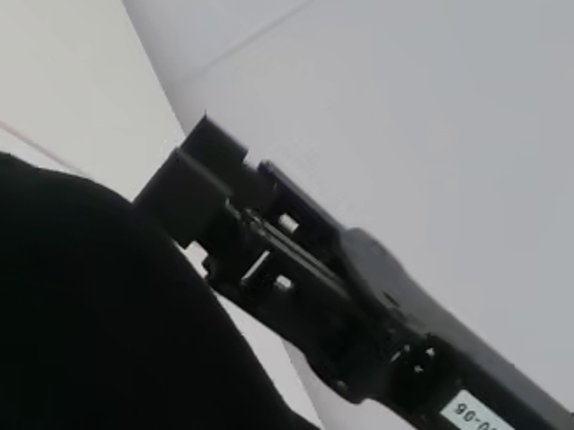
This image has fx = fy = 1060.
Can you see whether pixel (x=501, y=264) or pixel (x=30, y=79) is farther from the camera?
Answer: pixel (x=501, y=264)
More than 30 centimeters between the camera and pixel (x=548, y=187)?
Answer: yes
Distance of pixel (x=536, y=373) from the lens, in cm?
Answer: 69.7
